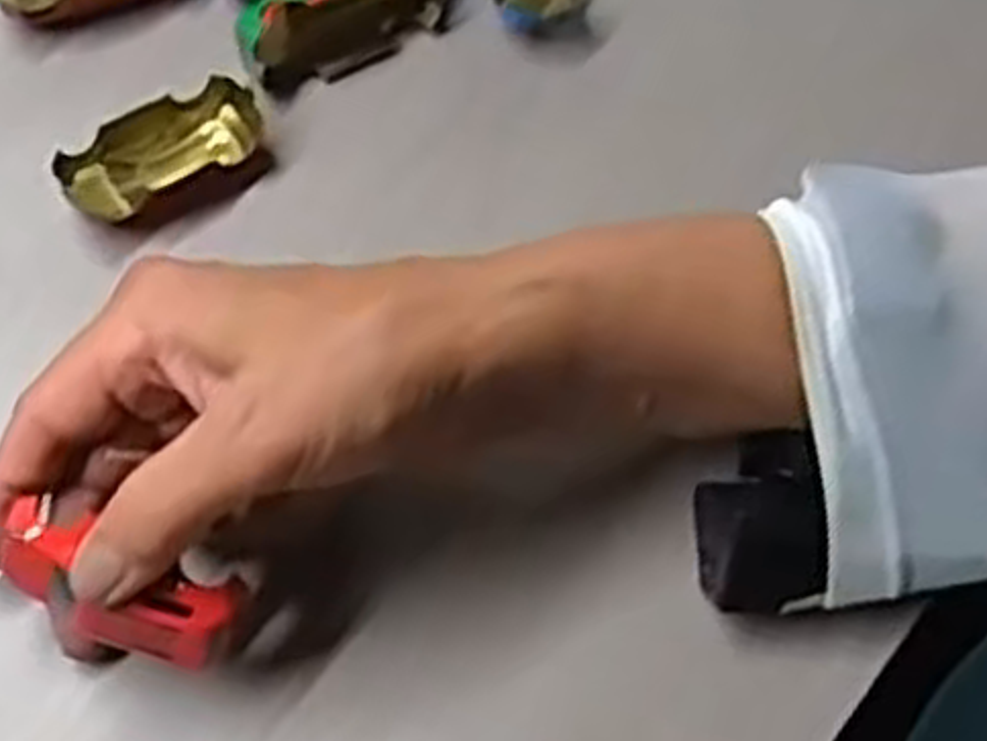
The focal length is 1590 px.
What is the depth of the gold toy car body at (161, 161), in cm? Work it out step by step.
Endpoints: (63, 196), (262, 109)
Actual size ≈ 6.6 cm
Size in the image = sqrt((262 - 63)^2 + (196 - 109)^2) = 217 px
Distance from the camera = focal length * actual size / size in the image = 1590 * 6.6 / 217 = 48.4 cm
